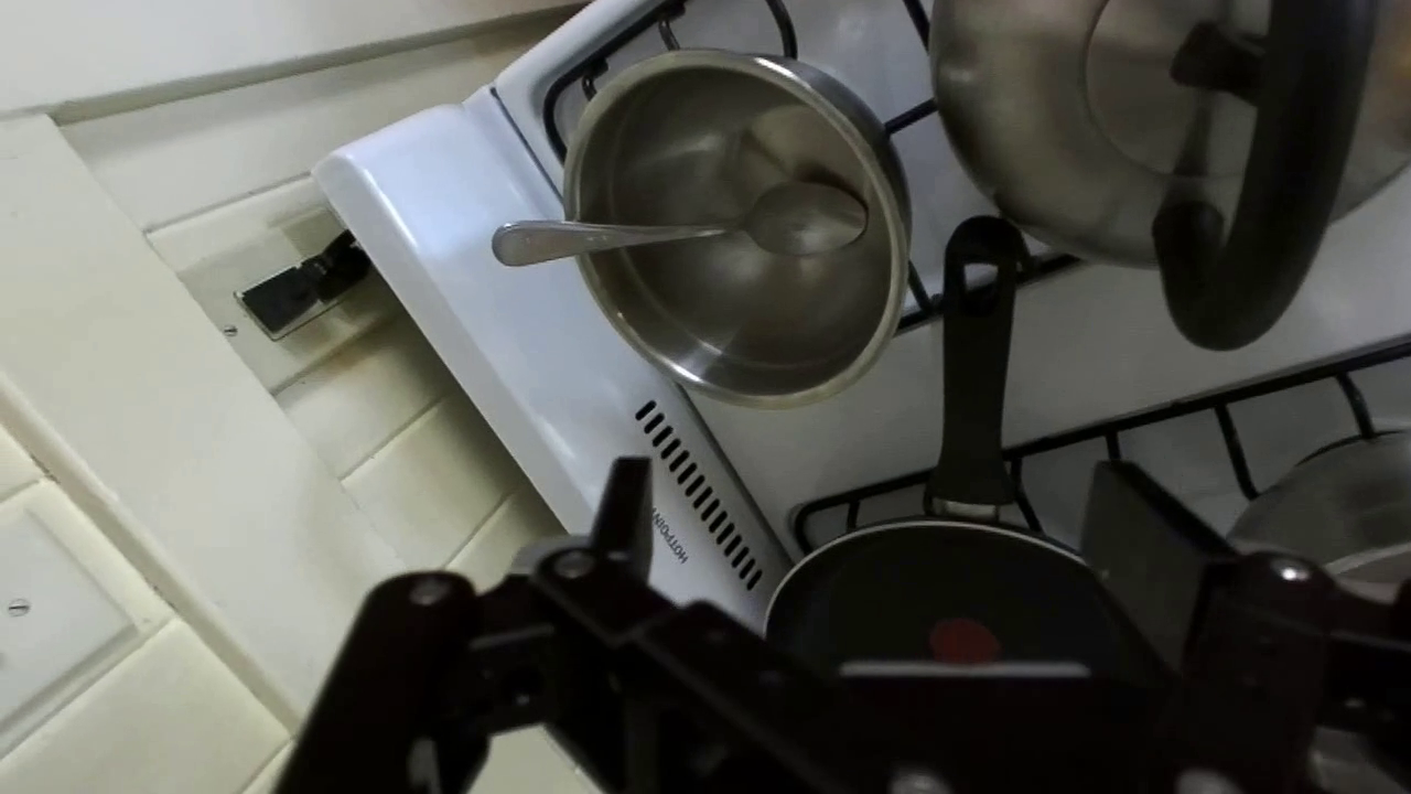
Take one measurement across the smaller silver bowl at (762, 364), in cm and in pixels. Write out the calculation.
Real span ≈ 16.2 cm
Edges: (724, 400), (746, 55)
Span in the image = √((746 - 724)² + (400 - 55)²) = 346 px
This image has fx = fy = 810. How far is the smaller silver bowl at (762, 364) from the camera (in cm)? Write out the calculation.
Distance from the camera = focal length × real span / span in the image = 810 × 16.2 / 346 = 37.9 cm
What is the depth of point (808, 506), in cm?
57.0
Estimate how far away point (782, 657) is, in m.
0.089
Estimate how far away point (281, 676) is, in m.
0.381
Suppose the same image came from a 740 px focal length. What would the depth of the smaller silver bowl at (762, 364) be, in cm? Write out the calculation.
Distance from the camera = focal length × real span / span in the image = 740 × 16.2 / 346 = 34.6 cm
